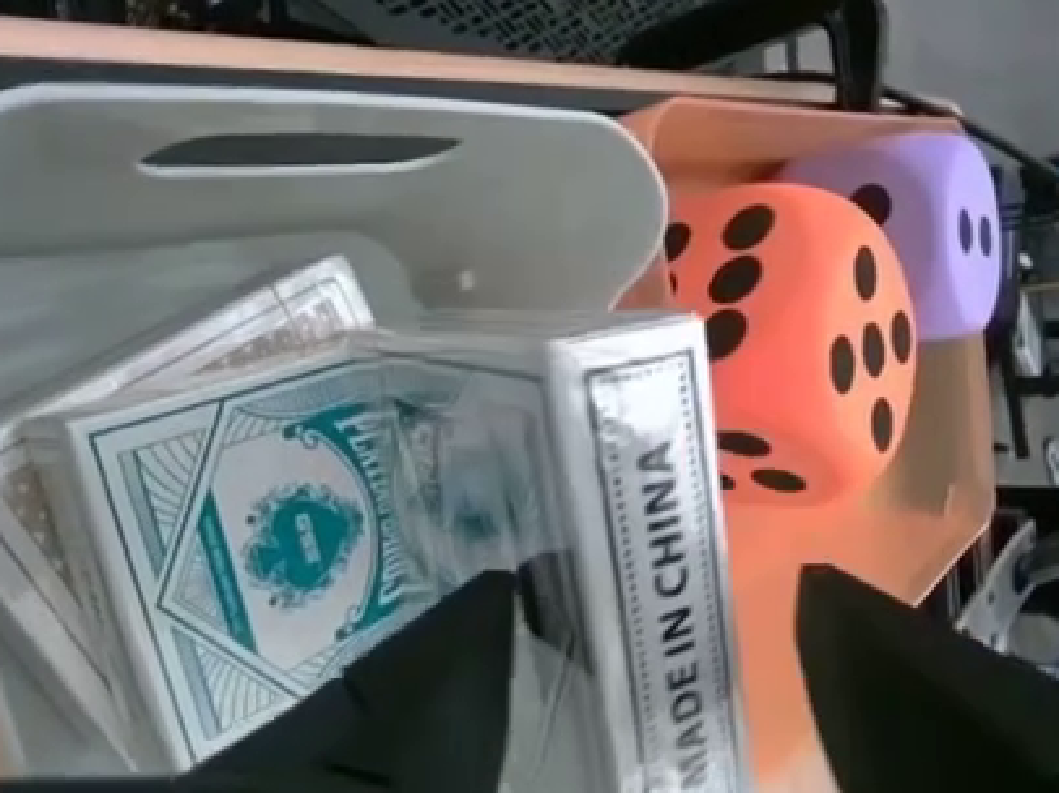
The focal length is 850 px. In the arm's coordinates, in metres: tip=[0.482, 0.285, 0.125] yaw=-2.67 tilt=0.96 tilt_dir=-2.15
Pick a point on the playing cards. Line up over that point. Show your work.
Playing cards: at (296, 556)
Where the gripper would land: (651, 593)
Error right in the picture ≈ -0.004 m
Error up in the picture ≈ 0.002 m
Picture right, in the arm's axes = (cos(yaw), sin(yaw)) = (cos(-2.67), sin(-2.67)) = (-0.891, -0.454)
Picture up, in the arm's axes = (-sin(yaw), cos(yaw)) = (0.454, -0.891)
Move = error right · picture right + error up · picture up = -0.004 · (-0.891, -0.454) + 0.002 · (0.454, -0.891) = (0.004, 0.000) m
Target = tip + move = (0.482, 0.285) + (0.004, 0.000) = (0.486, 0.285) m
Length of the move = √(0.004² + 0.000²) = 0.004 m
Lined up to begin with (within 0.02 m)? 0.004 < 0.02, so yes
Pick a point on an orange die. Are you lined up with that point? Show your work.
Orange die: at (791, 335)
Where the gripper would land: (651, 593)
Error right in the picture ≈ 0.120 m
Error up in the picture ≈ 0.058 m
Picture right, in the arm's axes = (cos(yaw), sin(yaw)) = (cos(-2.67), sin(-2.67)) = (-0.891, -0.454)
Picture up, in the arm's axes = (-sin(yaw), cos(yaw)) = (0.454, -0.891)
Move = error right · picture right + error up · picture up = 0.120 · (-0.891, -0.454) + 0.058 · (0.454, -0.891) = (-0.081, -0.106) m
Target = tip + move = (0.482, 0.285) + (-0.081, -0.106) = (0.401, 0.179) m
Length of the move = √((-0.081)² + (-0.106)²) = 0.133 m
Lined up (within 0.02 m)? 0.133 ≥ 0.02, so no
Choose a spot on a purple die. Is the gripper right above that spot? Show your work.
Purple die: at (932, 230)
Where the gripper would land: (651, 593)
Error right in the picture ≈ 0.228 m
Error up in the picture ≈ 0.113 m
Picture right, in the arm's axes = (cos(yaw), sin(yaw)) = (cos(-2.67), sin(-2.67)) = (-0.891, -0.454)
Picture up, in the arm's axes = (-sin(yaw), cos(yaw)) = (0.454, -0.891)
Move = error right · picture right + error up · picture up = 0.228 · (-0.891, -0.454) + 0.113 · (0.454, -0.891) = (-0.152, -0.204) m
Target = tip + move = (0.482, 0.285) + (-0.152, -0.204) = (0.330, 0.081) m
Length of the move = √((-0.152)² + (-0.204)²) = 0.254 m
Lined up (within 0.02 m)? 0.254 ≥ 0.02, so no
